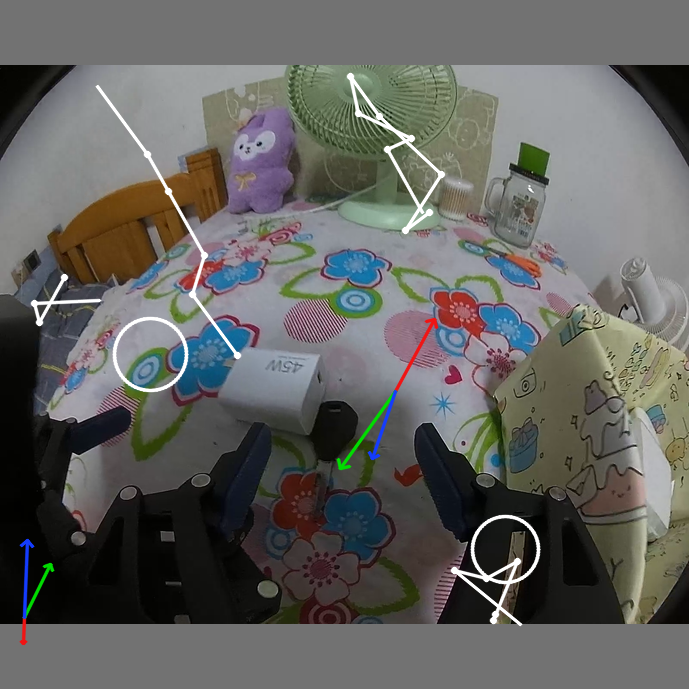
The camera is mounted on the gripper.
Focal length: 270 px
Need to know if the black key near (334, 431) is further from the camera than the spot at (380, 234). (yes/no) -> no
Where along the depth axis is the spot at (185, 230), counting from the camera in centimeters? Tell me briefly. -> The depth of the spot at (185, 230) is 53.6 cm.
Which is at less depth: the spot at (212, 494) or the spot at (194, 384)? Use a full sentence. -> Between the spot at (194, 384) and the spot at (212, 494), the nearer to the camera turns out to be the spot at (212, 494).
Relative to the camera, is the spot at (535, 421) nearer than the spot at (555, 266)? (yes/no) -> yes
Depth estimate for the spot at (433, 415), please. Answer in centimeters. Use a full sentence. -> In camera coordinates, the spot at (433, 415) has a depth of 16.4 cm.
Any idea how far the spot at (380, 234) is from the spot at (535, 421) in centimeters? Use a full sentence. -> The real-world distance between the spot at (380, 234) and the spot at (535, 421) is approximately 31.0 cm.
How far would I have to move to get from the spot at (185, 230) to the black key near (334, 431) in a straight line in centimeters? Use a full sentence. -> A straight line from the spot at (185, 230) to the black key near (334, 431) would be 66.8 cm long.
